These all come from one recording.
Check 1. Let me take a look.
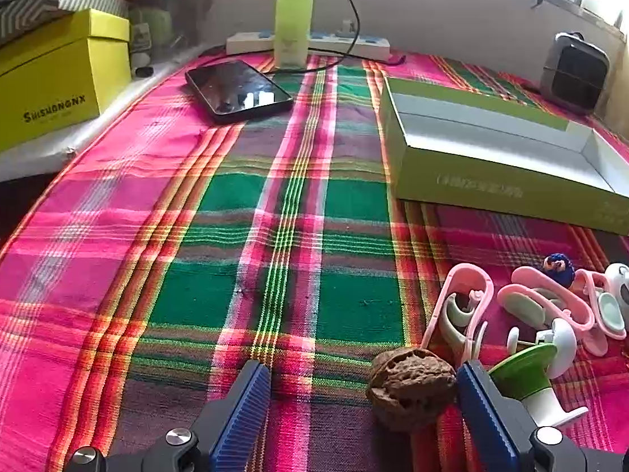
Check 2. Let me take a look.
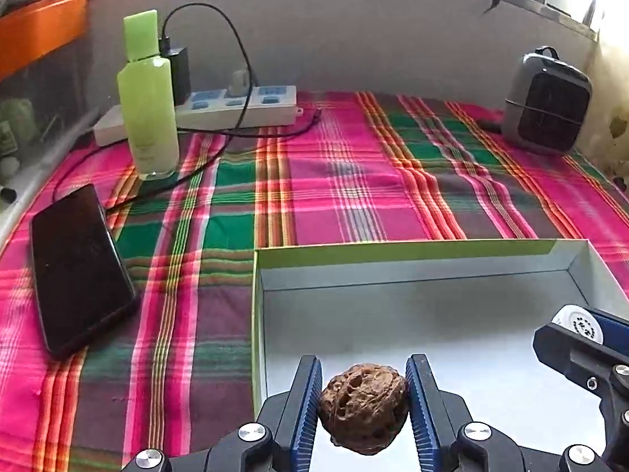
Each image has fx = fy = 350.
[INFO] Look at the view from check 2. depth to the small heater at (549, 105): 35.6 centimetres
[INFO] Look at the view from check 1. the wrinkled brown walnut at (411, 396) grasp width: 3.0 centimetres
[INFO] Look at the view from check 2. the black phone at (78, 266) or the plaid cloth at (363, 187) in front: The black phone
